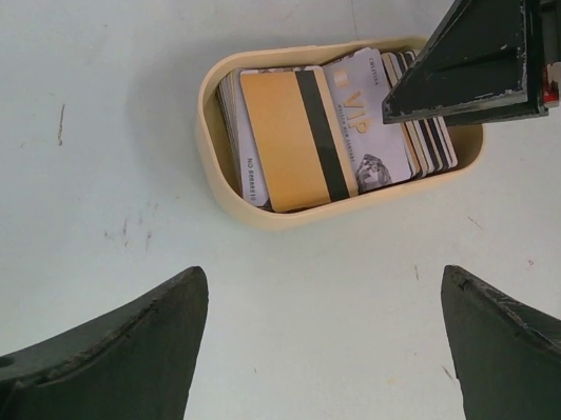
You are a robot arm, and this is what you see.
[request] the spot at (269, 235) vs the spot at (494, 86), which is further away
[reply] spot at (269, 235)
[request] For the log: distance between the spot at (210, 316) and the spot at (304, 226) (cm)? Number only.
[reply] 8.1
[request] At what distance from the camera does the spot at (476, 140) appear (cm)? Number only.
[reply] 30.2
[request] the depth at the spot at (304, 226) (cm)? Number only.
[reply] 29.6
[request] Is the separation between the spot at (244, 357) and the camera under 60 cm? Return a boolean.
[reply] true
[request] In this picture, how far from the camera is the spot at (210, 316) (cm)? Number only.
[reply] 26.6
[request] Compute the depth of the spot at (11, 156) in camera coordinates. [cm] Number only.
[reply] 26.4
